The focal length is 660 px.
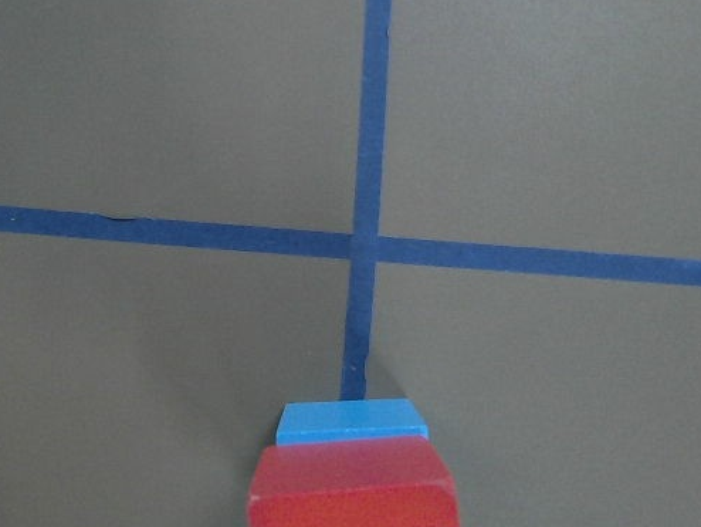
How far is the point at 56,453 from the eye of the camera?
248 mm

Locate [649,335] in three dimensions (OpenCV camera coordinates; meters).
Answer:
(0.113, 0.028, 0.255)

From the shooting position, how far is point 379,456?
0.183 meters

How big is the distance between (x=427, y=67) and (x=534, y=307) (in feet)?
0.328

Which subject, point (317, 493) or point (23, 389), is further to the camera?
point (23, 389)

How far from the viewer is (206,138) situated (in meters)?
0.251

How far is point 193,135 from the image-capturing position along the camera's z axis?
250mm

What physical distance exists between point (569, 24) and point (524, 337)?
12.0cm

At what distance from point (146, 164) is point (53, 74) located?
1.96 inches

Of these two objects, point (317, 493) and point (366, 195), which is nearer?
point (317, 493)

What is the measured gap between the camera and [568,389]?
254mm

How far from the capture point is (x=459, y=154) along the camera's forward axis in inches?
9.96

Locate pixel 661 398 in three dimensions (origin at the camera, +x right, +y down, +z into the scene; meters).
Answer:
(0.118, 0.051, 0.255)

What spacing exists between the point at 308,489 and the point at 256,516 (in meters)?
0.014

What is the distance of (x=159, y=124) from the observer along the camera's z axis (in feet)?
0.820

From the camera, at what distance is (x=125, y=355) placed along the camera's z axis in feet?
0.817

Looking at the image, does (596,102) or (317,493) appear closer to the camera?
(317,493)

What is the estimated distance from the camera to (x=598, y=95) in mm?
254

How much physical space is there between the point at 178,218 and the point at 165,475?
9.9 centimetres

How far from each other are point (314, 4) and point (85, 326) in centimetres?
15.1

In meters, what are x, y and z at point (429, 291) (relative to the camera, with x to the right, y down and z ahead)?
(0.030, 0.011, 0.252)
